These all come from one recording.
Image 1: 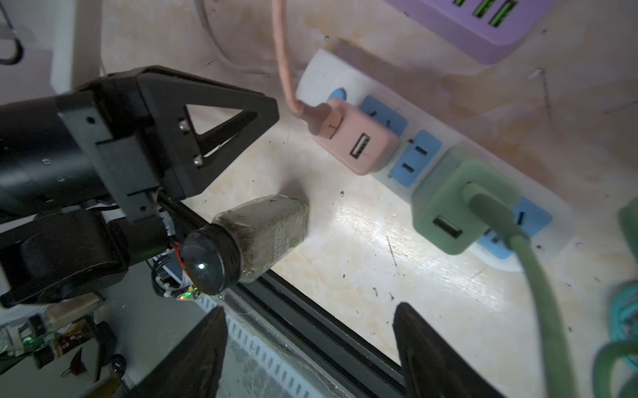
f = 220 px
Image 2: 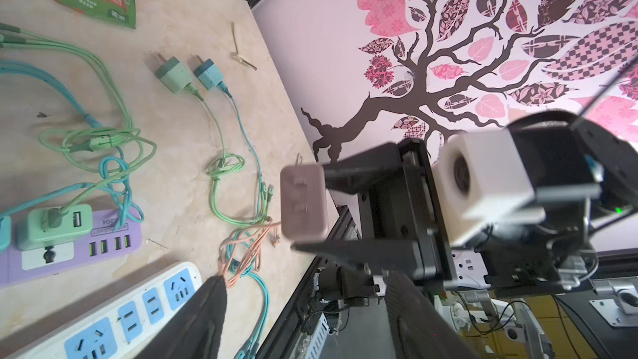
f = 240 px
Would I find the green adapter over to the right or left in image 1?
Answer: right
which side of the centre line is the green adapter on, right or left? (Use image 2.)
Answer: left
